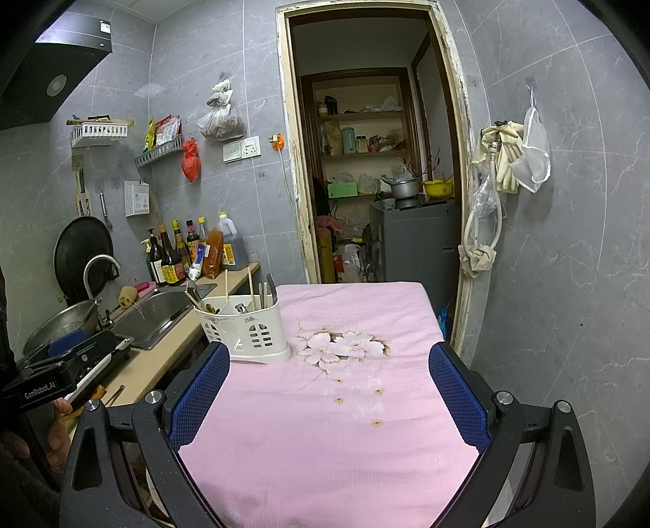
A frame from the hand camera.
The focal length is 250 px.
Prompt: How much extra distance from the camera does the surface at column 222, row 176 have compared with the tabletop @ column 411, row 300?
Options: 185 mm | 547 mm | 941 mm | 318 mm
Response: 318 mm

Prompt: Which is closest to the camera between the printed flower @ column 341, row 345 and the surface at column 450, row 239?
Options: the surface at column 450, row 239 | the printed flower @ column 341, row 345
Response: the printed flower @ column 341, row 345

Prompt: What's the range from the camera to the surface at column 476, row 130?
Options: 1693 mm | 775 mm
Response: 775 mm

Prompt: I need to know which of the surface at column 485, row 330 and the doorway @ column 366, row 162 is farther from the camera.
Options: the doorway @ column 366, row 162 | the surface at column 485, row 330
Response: the doorway @ column 366, row 162

